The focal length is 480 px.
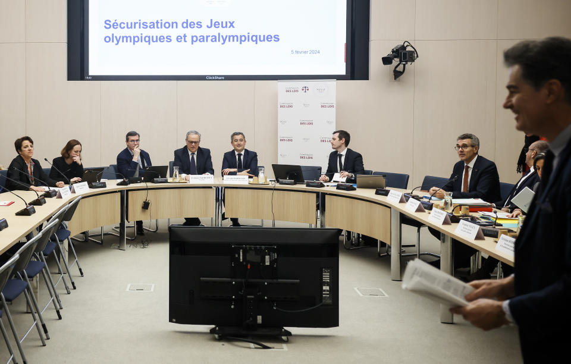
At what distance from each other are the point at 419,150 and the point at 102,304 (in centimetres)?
569

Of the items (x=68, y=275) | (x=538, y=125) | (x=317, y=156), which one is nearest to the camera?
(x=538, y=125)

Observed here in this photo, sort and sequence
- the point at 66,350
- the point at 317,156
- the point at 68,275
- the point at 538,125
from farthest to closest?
1. the point at 317,156
2. the point at 68,275
3. the point at 66,350
4. the point at 538,125

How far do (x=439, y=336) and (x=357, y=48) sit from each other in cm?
566

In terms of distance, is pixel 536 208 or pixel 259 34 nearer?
pixel 536 208

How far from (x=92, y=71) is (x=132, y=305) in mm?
5262

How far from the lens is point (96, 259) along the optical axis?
5078 mm

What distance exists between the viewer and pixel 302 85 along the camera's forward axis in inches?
292

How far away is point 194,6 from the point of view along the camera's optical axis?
7613 millimetres

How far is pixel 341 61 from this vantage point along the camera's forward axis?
303 inches

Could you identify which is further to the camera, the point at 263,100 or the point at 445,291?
the point at 263,100

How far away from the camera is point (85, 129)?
783 cm

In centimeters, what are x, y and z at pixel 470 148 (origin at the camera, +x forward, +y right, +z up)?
(458, 175, 32)

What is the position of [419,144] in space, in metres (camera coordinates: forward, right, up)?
(7.87, 2.18, 0.62)

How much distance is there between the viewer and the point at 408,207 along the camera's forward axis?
406 centimetres

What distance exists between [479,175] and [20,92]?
7039mm

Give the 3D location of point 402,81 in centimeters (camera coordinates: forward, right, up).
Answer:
(781, 189, 162)

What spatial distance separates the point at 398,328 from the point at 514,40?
615 centimetres

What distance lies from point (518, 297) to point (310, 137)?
6424 millimetres

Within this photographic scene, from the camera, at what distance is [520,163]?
23.9ft

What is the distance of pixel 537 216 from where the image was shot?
1168 mm

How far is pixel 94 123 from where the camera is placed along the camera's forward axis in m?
7.83

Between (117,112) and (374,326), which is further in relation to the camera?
(117,112)
